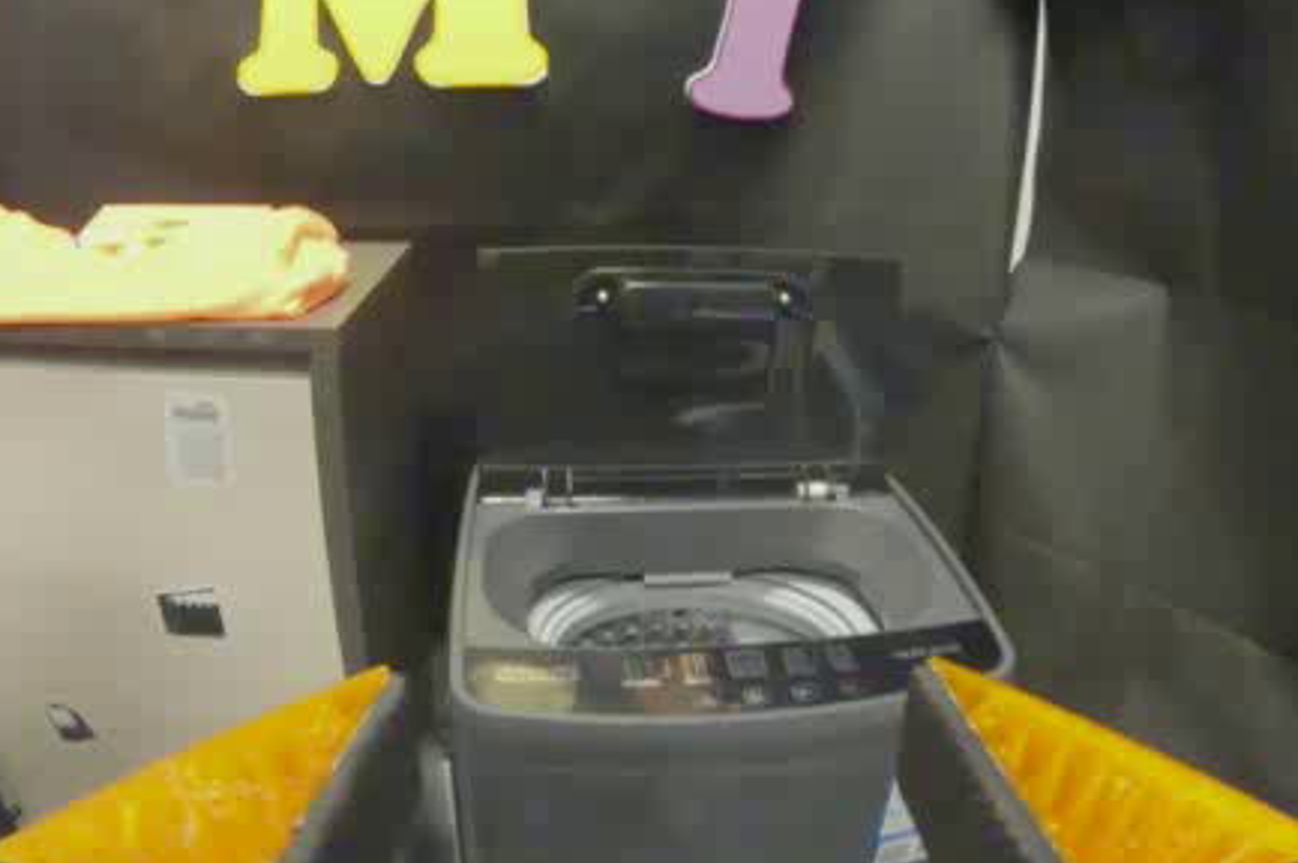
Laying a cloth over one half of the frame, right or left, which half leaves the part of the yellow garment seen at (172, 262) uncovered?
Right
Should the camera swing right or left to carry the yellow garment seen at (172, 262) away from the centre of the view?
Right
